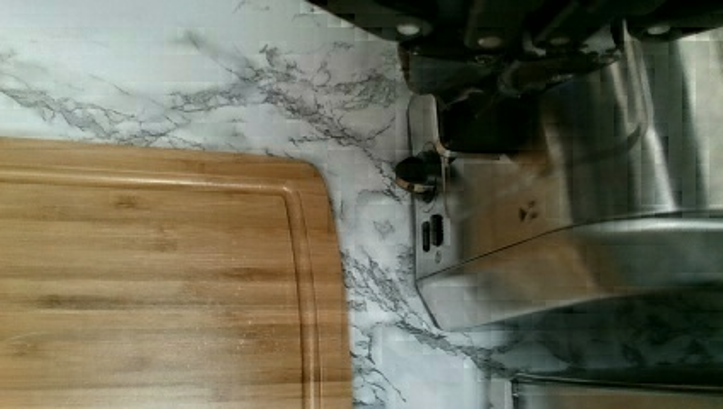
how far away is the spot at pixel 382,329 from the camera in this shot
Answer:
30.8 centimetres
Quick one: the spot at pixel 263,132 or the round knob, which is farther out from the camera? If it isn't there, say "none".
Answer:
The spot at pixel 263,132
How far is the spot at pixel 432,319 to the spot at pixel 220,365?
Answer:
11.6 centimetres
